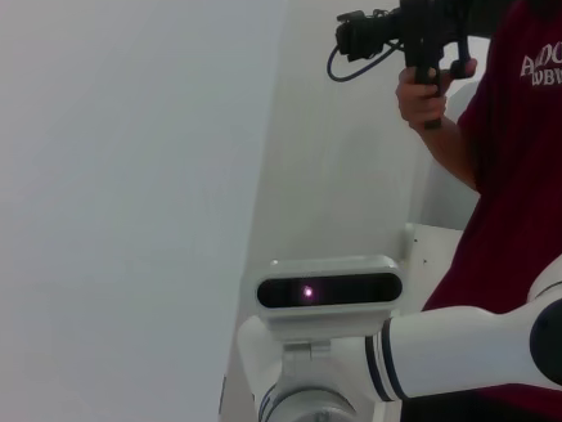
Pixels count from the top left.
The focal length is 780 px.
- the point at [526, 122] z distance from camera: 1067 mm
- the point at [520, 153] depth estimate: 1066 mm
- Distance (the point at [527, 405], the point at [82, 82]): 665 mm
